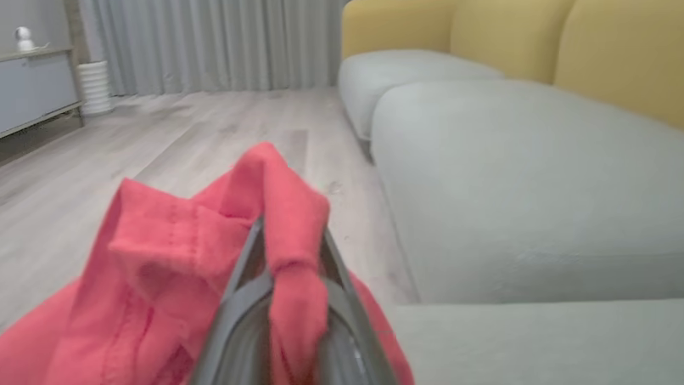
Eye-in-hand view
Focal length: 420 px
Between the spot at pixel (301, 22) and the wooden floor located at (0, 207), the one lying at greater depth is the spot at pixel (301, 22).
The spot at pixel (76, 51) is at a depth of 261 centimetres.
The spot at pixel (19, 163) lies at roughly 183 centimetres from the camera.
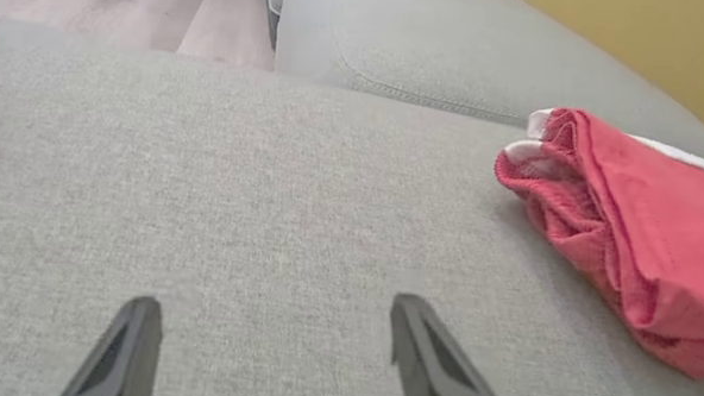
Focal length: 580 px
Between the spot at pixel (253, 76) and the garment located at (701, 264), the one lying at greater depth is the spot at pixel (253, 76).
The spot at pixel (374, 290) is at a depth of 22 centimetres.
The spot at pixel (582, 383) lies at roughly 21 centimetres from the camera.
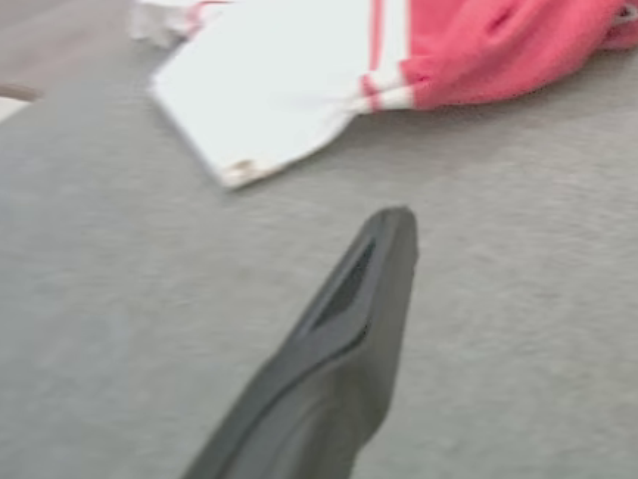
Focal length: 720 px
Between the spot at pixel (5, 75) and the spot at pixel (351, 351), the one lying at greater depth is the spot at pixel (5, 75).
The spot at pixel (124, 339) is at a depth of 21 centimetres.
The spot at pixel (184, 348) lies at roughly 21 centimetres from the camera.
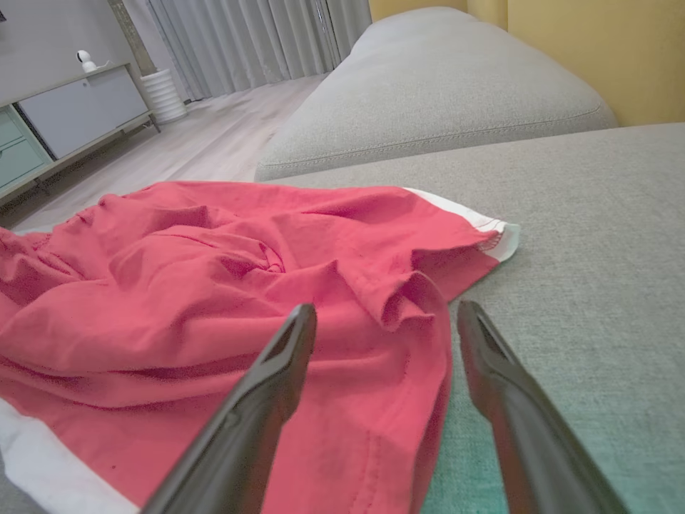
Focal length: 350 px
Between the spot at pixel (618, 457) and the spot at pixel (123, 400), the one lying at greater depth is the spot at pixel (123, 400).
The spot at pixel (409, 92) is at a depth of 58 centimetres.
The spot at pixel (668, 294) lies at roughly 14 centimetres from the camera.
